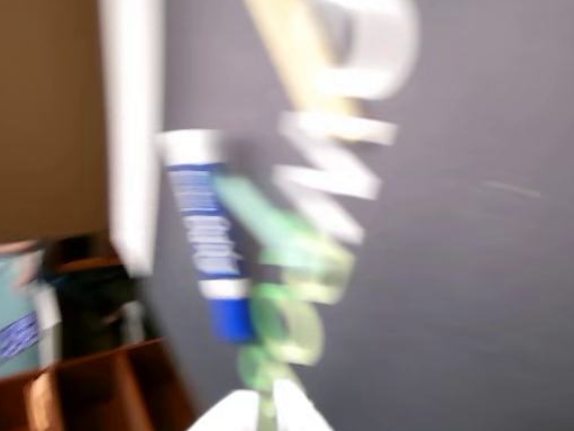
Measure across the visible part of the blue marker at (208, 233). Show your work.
Real size: about 12.2 cm
Edge pixels: (188, 130), (230, 340)
Size in pixels = sqrt((230 - 188)^2 + (340 - 130)^2) = 214 px
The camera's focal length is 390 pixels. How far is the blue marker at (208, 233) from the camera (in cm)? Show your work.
Depth = focal length * real size / size in pixels = 390 * 12.2 / 214 = 22.2 cm
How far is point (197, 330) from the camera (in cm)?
30.2
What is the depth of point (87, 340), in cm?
185.6
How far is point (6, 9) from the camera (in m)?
0.372
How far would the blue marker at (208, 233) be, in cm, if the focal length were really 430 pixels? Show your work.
Depth = focal length * real size / size in pixels = 430 * 12.2 / 214 = 24.5 cm
